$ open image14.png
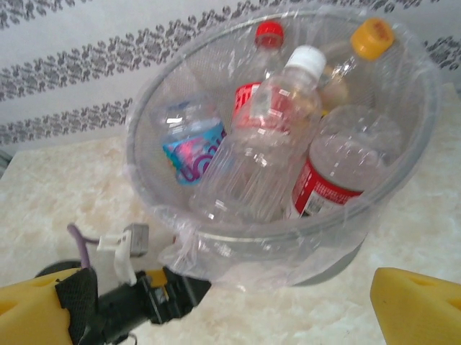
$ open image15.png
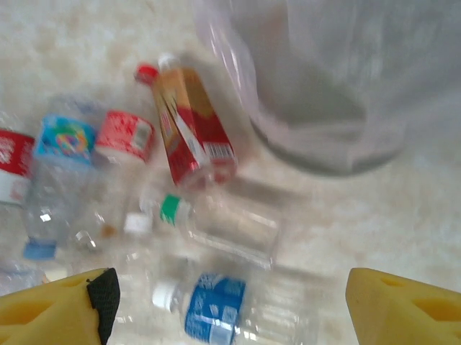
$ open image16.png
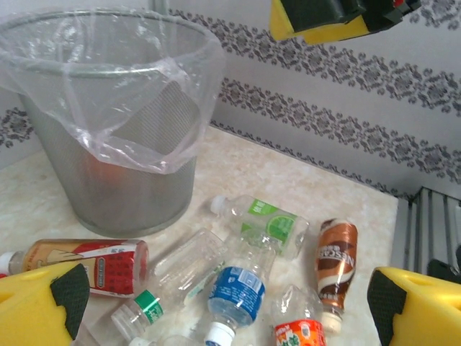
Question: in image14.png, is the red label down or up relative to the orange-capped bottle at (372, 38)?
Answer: down

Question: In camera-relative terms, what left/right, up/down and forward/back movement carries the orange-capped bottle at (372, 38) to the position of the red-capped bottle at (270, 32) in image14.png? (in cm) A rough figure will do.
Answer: left: 7 cm / up: 4 cm / forward: 7 cm

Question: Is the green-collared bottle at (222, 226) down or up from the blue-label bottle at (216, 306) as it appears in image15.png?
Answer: up

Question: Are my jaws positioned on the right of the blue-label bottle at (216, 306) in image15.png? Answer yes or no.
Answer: yes

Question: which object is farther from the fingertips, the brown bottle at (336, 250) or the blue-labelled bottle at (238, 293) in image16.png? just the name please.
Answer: the brown bottle

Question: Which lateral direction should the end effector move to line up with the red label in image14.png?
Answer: right

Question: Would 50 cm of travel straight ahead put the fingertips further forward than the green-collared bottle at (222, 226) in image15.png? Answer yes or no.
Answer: yes

